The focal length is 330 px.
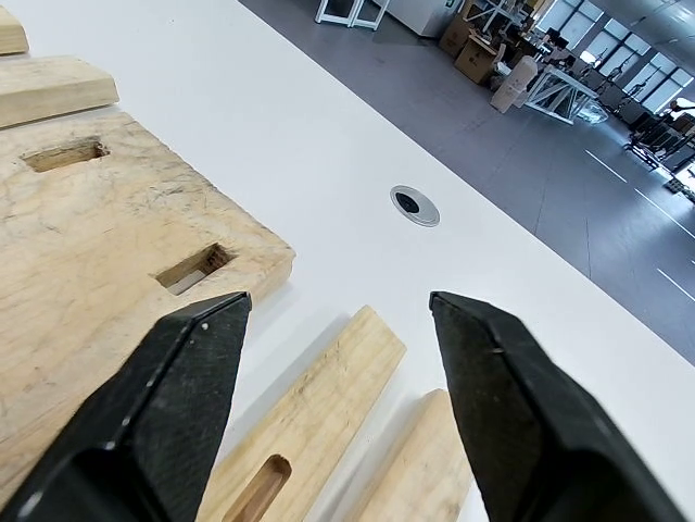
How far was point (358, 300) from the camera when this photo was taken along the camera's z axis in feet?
0.733

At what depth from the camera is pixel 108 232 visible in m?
0.147

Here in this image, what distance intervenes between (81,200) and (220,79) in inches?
9.01

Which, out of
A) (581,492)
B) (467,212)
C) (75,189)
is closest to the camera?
(581,492)

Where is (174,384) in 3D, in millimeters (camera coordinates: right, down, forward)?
(-31, 19, 62)

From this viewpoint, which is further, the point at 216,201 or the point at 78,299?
the point at 216,201

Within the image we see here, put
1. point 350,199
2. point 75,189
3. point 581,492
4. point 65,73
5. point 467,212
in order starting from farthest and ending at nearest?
point 467,212
point 350,199
point 65,73
point 75,189
point 581,492

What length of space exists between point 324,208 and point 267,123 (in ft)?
0.363

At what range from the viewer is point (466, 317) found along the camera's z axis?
0.259 feet

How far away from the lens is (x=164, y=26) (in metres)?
0.331

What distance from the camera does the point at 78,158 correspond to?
173 mm

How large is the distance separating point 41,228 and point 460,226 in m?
0.328

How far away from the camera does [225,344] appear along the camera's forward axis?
8.6 centimetres

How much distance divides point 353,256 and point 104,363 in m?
0.167

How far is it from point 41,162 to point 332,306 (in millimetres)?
166

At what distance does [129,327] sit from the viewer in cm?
12.7

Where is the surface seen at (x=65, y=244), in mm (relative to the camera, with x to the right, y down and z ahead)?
(-114, -16, 136)

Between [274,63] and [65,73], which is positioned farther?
[274,63]

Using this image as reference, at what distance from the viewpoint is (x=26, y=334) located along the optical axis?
11.1 cm

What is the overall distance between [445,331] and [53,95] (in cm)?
25.7

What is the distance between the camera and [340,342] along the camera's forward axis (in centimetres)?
16.9

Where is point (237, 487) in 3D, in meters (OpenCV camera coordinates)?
(-0.037, 0.072, 0.116)
